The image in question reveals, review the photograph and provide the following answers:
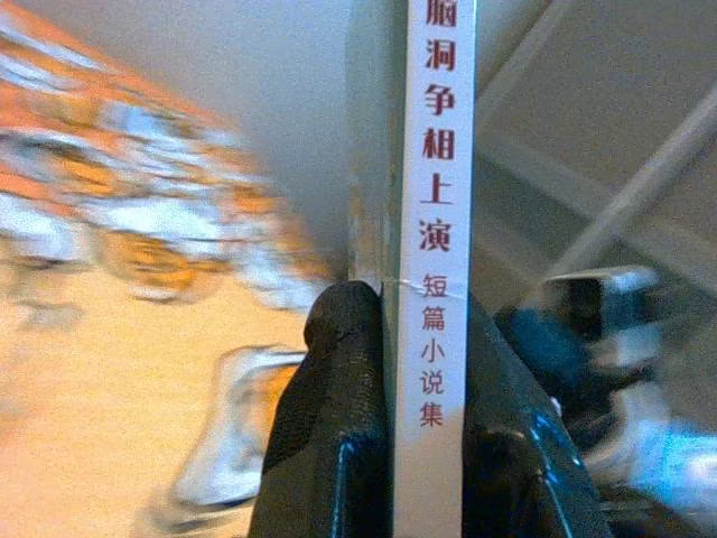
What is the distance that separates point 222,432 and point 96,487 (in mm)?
102

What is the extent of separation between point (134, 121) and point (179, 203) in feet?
0.94

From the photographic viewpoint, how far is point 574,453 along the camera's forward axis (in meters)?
0.06

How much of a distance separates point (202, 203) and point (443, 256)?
71.3 centimetres

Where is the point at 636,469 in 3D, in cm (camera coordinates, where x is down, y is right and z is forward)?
(10.5, 14.7, 24.5)

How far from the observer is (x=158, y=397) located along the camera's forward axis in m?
0.36

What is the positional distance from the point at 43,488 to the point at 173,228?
381mm

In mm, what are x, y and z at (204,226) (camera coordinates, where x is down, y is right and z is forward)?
(-64, -224, 654)

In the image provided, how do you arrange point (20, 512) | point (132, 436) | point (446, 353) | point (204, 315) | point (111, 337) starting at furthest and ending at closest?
point (204, 315)
point (111, 337)
point (132, 436)
point (20, 512)
point (446, 353)

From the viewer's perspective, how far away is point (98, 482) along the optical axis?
0.930ft

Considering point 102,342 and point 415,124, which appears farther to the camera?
point 102,342

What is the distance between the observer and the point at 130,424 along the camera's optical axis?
0.33 meters

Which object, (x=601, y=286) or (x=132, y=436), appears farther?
(x=132, y=436)

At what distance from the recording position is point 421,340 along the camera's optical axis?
6.2 cm

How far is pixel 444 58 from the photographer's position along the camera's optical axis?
0.07 m

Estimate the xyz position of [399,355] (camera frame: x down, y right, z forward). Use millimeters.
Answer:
(11, 5, 61)

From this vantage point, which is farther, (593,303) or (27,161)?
(27,161)

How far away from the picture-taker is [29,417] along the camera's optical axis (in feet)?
0.95

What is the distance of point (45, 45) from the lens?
88.2 cm

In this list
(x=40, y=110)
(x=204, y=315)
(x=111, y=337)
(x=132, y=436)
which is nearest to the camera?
(x=132, y=436)

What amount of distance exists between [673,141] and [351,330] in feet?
3.90

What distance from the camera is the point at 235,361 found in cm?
44.8

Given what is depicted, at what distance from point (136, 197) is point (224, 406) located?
0.35 meters
